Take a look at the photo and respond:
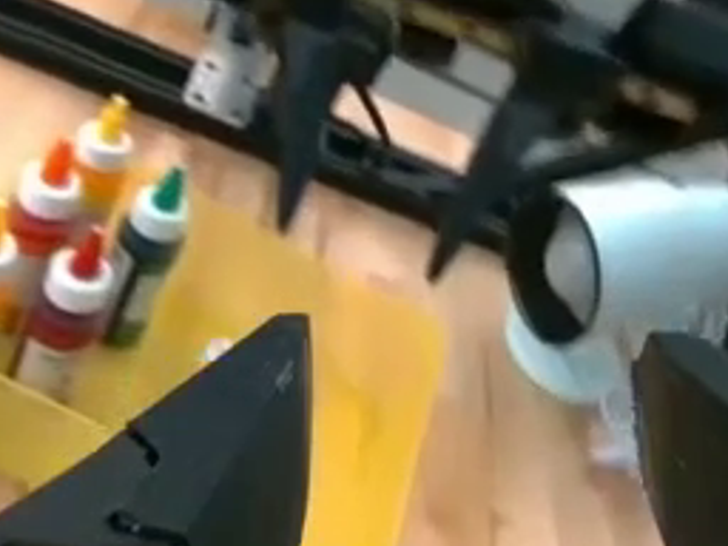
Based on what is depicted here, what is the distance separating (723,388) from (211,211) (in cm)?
48.4

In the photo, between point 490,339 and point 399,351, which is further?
point 490,339

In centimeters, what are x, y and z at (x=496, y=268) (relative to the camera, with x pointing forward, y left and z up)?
(75.8, -11.0, 0.4)

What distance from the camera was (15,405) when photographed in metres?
0.409

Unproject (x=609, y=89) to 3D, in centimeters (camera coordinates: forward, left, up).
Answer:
(25.9, -7.1, 5.3)

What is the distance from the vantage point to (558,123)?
26.8cm

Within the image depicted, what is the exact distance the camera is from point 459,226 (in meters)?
0.262

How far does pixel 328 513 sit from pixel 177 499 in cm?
45.9

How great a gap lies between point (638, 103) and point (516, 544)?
33.8 cm

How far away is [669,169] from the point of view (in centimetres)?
71.0

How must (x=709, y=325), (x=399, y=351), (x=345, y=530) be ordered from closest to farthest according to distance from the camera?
(x=345, y=530) → (x=399, y=351) → (x=709, y=325)

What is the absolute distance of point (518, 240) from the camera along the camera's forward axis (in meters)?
0.652

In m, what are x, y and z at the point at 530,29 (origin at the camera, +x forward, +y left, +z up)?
(0.267, -0.050, 0.072)

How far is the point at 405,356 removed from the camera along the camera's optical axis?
1.856 ft

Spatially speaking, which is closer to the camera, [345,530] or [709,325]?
[345,530]

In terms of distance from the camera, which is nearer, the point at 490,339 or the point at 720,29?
the point at 720,29

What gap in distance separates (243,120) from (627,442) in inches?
14.65

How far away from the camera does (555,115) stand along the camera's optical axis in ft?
0.859

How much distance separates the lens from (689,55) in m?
0.255

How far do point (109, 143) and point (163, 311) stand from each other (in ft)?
0.383

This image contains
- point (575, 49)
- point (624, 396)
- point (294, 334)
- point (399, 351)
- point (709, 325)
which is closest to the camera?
point (294, 334)

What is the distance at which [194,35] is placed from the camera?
804mm
